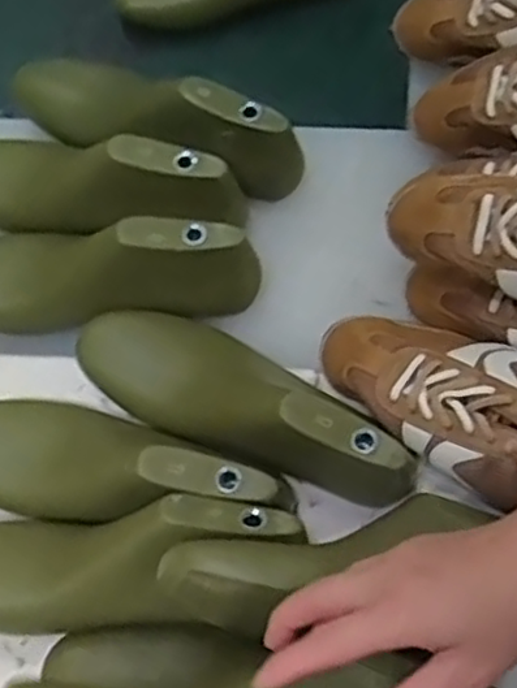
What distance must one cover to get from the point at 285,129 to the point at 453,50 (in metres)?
0.17

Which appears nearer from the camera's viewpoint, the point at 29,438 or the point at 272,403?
the point at 272,403

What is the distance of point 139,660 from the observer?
0.51 metres

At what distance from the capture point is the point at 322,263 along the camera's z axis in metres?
0.65

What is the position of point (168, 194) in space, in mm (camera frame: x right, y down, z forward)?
(-64, -107, 599)

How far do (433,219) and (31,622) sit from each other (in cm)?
36.8

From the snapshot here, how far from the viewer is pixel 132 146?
0.59 meters

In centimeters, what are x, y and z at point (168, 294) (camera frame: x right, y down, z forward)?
(-6.3, -3.4, 58.6)

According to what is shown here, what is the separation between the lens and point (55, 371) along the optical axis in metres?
0.62

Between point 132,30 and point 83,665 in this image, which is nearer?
point 83,665

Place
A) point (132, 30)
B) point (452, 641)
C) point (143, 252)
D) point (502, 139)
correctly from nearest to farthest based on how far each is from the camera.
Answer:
point (452, 641) → point (143, 252) → point (502, 139) → point (132, 30)

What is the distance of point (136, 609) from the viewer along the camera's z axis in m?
0.50

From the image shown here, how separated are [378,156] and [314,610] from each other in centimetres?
41.5

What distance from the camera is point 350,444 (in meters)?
0.50

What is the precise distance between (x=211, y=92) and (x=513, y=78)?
220mm

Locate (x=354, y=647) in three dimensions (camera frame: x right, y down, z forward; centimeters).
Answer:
(4.3, 13.5, 35.9)

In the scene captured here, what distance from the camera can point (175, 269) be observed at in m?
0.57

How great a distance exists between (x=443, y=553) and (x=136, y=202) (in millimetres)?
352

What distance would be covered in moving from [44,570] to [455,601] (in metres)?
0.26

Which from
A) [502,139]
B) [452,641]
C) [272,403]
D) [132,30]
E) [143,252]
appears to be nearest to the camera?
[452,641]

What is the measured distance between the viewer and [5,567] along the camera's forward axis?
0.51 meters

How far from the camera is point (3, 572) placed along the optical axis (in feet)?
1.66

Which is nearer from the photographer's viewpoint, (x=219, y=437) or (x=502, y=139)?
(x=219, y=437)
